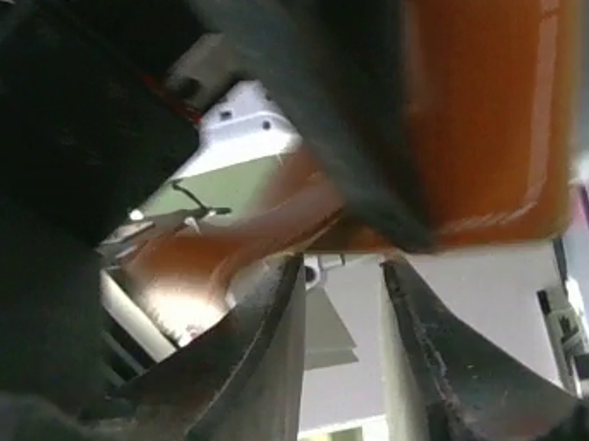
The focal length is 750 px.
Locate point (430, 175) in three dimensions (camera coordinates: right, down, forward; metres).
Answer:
(0.020, -0.007, 0.109)

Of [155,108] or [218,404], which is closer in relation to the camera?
[218,404]

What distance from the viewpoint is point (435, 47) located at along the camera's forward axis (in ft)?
0.403

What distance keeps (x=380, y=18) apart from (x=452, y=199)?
0.164 ft

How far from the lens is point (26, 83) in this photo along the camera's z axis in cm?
15.9

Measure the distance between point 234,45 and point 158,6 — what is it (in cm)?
6.9

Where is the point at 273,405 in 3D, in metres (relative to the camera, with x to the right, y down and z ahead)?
(-0.002, 0.024, 0.099)

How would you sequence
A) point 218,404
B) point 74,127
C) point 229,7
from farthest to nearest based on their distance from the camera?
1. point 74,127
2. point 229,7
3. point 218,404

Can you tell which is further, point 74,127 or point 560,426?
point 74,127

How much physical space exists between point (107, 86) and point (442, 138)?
0.272 ft

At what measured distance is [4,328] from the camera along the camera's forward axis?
0.444 feet

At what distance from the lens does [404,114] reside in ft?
0.395

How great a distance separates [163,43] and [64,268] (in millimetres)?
54

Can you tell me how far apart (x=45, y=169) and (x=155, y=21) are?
41 mm

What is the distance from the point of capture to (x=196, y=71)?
17.1 cm

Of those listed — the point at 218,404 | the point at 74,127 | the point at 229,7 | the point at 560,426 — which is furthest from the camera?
the point at 74,127

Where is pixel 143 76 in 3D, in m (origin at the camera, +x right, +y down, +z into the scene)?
(-0.033, -0.032, 0.167)

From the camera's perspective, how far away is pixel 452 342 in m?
0.096

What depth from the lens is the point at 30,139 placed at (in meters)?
0.166

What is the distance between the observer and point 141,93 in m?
0.165

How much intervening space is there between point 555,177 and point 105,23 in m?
0.111

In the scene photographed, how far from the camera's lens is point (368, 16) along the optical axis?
0.449 ft
